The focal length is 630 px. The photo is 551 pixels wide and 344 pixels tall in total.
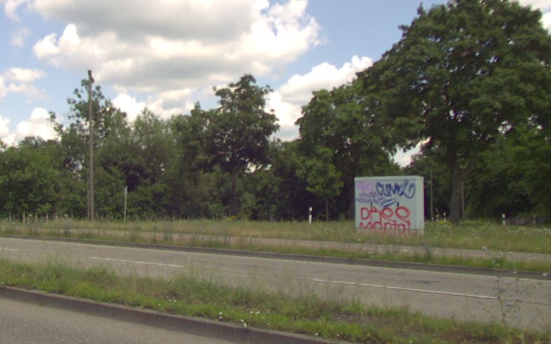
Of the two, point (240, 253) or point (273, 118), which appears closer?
point (240, 253)

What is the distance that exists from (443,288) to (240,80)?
32023 mm

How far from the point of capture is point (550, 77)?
112 feet

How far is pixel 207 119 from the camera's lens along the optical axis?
140 feet

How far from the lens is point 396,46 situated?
4283cm

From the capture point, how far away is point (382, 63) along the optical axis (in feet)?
137

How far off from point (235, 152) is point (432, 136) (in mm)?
12648

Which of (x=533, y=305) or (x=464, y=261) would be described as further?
(x=464, y=261)

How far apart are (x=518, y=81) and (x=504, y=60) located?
185cm

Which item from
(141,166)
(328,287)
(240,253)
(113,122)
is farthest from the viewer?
(113,122)

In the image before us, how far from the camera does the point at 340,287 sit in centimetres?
1040

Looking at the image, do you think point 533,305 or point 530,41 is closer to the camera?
point 533,305

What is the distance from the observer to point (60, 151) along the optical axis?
2059 inches

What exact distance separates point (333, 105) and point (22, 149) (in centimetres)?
3044

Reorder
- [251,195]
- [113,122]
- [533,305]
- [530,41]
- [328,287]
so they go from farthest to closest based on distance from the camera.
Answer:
[251,195] > [113,122] > [530,41] > [328,287] > [533,305]

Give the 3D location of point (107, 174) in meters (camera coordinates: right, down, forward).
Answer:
(-12.22, 0.16, 44.36)

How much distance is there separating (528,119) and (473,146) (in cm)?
515

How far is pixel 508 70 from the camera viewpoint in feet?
115

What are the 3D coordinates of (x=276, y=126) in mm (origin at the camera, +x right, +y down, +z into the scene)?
(-78, -2895, 41766)

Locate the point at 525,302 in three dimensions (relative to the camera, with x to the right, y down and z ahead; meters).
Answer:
(3.35, 1.75, 9.39)

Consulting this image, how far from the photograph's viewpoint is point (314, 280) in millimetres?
11451

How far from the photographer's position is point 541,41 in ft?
119

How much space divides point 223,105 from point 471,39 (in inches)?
631
